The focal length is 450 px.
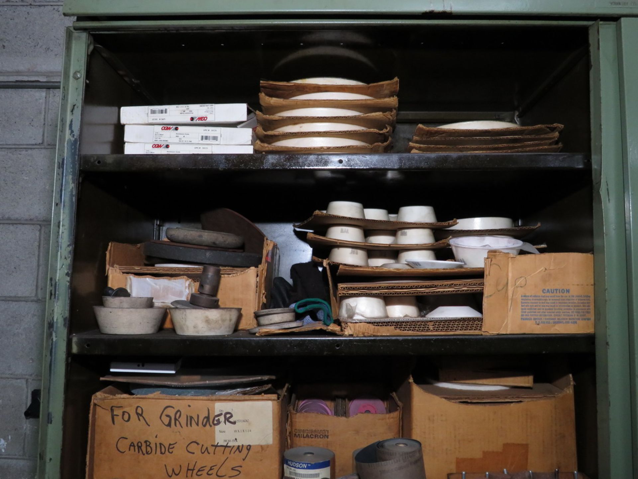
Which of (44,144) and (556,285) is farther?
(44,144)

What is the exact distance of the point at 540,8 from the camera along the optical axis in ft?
3.25

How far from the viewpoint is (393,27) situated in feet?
3.37

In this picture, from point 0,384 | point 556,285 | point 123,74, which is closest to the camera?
point 556,285

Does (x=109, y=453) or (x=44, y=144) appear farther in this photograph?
(x=44, y=144)

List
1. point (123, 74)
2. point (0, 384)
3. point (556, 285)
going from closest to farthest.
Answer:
1. point (556, 285)
2. point (123, 74)
3. point (0, 384)

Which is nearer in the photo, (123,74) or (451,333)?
(451,333)

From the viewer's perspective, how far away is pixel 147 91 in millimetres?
1390

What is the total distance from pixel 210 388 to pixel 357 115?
2.51 feet

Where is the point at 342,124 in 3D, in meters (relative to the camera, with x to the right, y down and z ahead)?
(0.06, -0.29, 1.12)

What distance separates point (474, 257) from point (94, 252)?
3.07 ft

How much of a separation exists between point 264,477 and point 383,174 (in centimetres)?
79

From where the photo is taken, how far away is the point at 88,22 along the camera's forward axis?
1.04 metres

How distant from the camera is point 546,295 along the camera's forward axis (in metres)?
1.01

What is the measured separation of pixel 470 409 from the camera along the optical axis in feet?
3.50

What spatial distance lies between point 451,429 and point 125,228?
1.02 m

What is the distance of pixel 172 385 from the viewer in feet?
3.52

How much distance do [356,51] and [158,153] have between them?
565 millimetres

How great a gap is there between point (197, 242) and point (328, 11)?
0.64 metres

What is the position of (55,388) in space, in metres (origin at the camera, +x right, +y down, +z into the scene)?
(-0.57, 0.32, 0.98)

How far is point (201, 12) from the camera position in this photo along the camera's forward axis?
3.29ft

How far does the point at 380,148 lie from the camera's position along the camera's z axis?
1.12 m

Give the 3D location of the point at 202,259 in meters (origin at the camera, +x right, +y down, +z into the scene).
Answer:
(-0.30, 0.05, 1.16)
